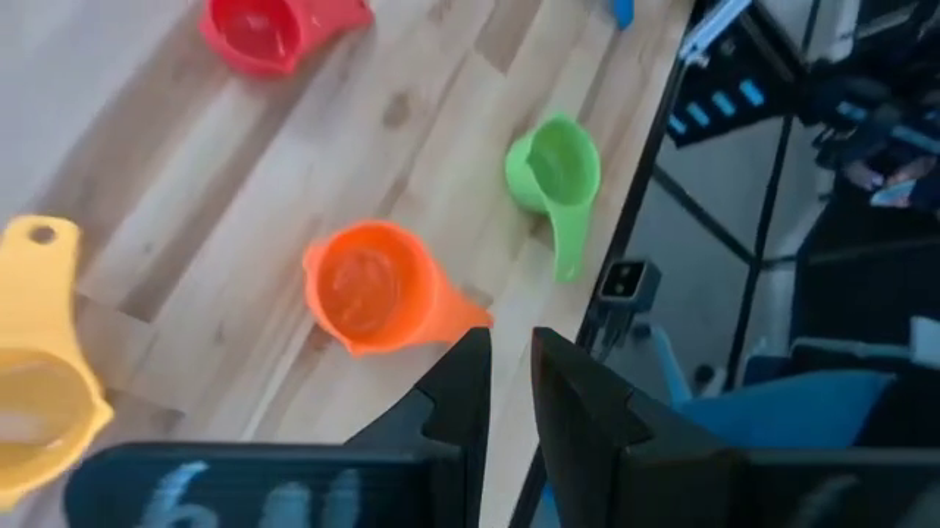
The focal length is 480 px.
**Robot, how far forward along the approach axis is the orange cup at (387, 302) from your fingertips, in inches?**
9.2 inches

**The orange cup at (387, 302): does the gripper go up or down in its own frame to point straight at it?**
down

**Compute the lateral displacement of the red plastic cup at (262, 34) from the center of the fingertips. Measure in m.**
left: 0.159 metres

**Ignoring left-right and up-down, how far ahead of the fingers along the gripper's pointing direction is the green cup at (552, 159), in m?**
0.356 metres

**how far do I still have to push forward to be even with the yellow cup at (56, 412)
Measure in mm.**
121 millimetres

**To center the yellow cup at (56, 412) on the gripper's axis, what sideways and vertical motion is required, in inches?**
left: 9.5 inches, then down: 4.3 inches

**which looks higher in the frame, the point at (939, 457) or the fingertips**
the fingertips

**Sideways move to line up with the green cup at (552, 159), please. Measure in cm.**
right: 6.3 centimetres

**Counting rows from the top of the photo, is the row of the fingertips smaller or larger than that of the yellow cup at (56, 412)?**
smaller

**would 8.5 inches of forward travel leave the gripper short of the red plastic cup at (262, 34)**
yes

